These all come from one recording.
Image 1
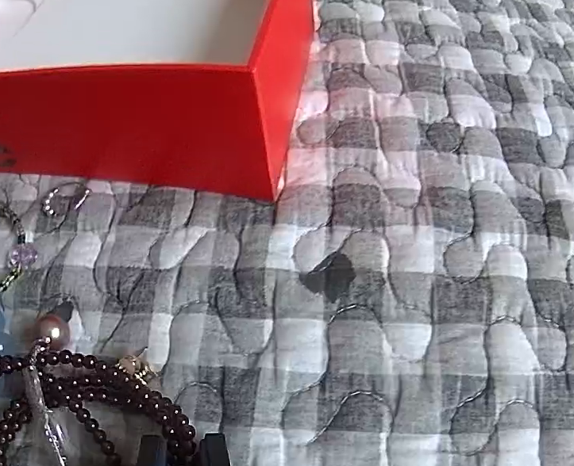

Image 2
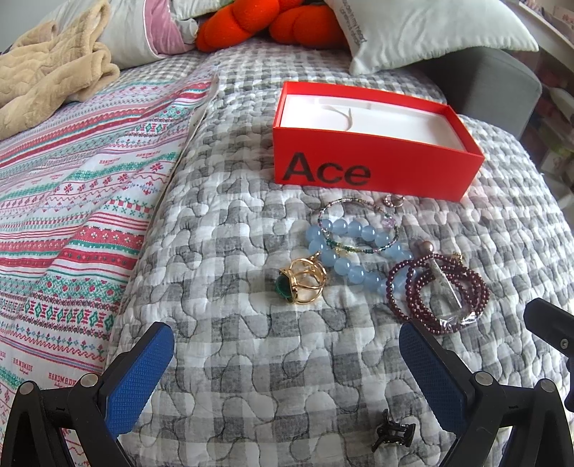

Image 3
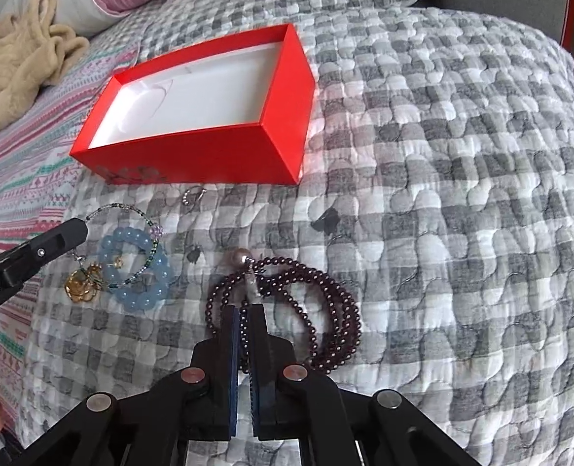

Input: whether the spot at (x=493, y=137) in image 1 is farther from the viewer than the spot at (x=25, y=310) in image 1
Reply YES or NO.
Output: YES
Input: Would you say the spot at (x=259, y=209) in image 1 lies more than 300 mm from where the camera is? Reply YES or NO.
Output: NO
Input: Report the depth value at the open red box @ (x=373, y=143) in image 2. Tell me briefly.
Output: Roughly 179 mm.
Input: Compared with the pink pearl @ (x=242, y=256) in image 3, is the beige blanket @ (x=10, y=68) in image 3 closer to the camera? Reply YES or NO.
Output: NO
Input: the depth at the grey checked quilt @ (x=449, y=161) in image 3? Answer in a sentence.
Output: It's 157 mm away.
